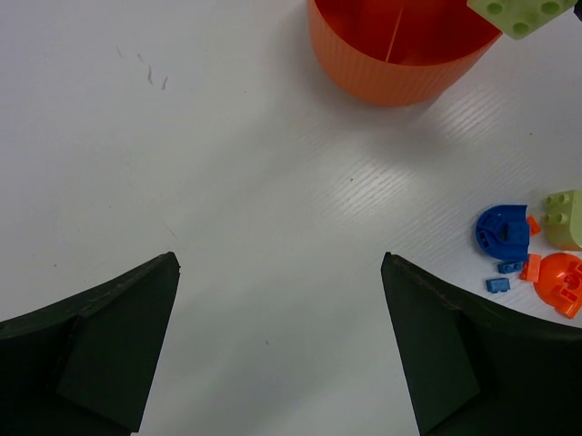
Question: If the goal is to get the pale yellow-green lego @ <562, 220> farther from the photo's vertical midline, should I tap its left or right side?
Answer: left

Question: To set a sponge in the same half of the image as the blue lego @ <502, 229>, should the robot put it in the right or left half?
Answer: right

